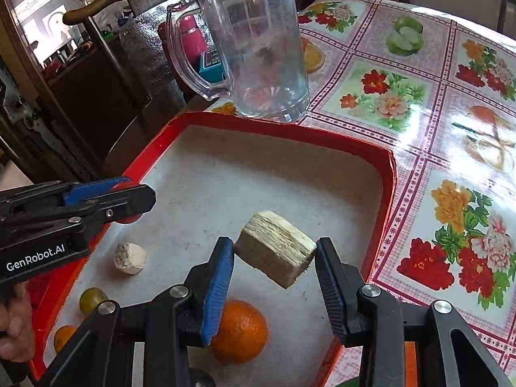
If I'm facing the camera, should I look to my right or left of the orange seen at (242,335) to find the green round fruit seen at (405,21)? Left.
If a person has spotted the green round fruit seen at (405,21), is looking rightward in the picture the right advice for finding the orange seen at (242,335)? No.
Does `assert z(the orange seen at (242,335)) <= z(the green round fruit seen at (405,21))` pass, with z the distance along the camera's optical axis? Yes.
